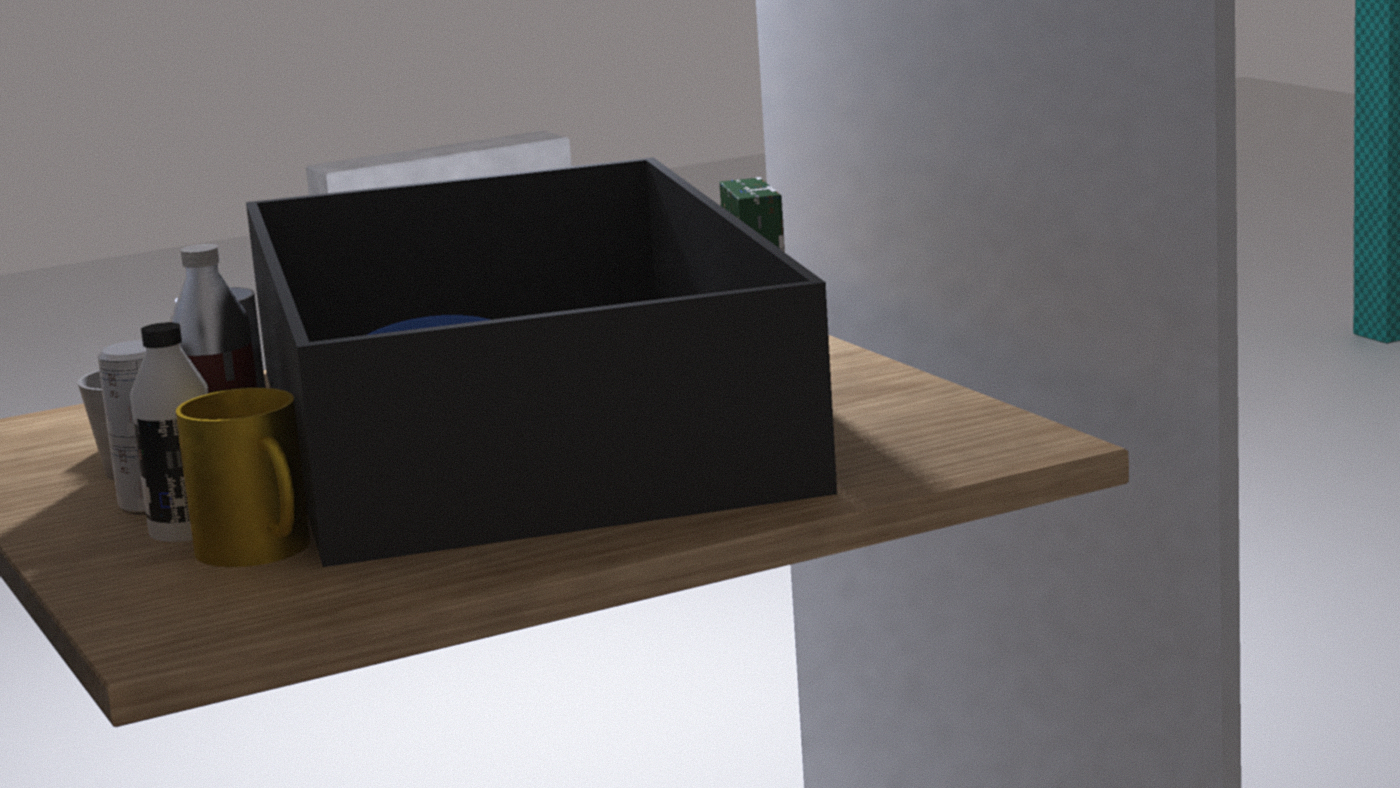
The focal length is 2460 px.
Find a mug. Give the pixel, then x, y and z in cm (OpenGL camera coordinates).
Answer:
[243, 477], at (-33.9, -6.2, -182.2)

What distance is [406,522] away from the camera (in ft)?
6.02

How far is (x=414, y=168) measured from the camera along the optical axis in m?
5.15

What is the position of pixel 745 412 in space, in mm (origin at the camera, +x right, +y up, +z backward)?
(35, -14, -1876)

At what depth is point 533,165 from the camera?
526.8 cm

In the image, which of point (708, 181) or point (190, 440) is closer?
point (190, 440)

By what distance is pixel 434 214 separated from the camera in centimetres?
238.2

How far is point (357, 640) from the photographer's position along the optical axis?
5.577 feet

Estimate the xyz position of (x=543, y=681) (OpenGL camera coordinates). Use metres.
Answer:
(-0.220, -0.405, -3.459)

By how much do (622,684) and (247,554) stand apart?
1633 mm

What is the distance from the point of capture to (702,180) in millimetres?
6992

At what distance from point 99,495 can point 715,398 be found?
0.55m

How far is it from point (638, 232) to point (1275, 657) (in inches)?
53.67

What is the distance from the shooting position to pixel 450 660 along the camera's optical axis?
3560mm

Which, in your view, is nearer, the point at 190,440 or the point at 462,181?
the point at 190,440

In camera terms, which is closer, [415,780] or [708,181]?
[415,780]

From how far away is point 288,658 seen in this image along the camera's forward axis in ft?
5.51

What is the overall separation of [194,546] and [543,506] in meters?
0.27
